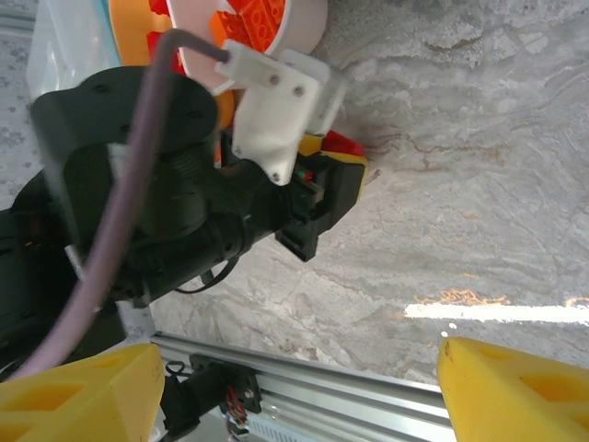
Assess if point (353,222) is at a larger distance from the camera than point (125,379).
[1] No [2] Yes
2

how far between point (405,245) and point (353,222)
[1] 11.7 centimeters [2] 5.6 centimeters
2

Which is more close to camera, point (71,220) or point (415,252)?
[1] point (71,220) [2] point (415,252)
1

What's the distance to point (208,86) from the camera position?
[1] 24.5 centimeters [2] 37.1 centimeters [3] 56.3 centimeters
2

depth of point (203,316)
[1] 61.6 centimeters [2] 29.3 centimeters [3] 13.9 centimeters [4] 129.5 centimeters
1

